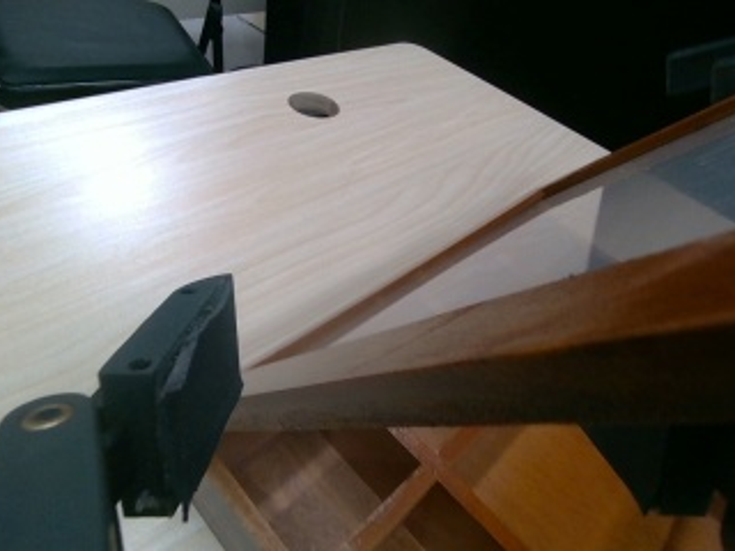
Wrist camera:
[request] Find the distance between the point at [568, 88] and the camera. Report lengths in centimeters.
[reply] 107.6 centimeters
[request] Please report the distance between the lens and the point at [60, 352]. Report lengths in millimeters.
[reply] 239 millimeters
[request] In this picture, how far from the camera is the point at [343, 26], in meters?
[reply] 1.403 meters
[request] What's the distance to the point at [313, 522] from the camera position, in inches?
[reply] 8.4 inches
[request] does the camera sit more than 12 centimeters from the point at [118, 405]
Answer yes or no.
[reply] no
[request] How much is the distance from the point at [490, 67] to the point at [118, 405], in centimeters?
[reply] 126.6 centimeters
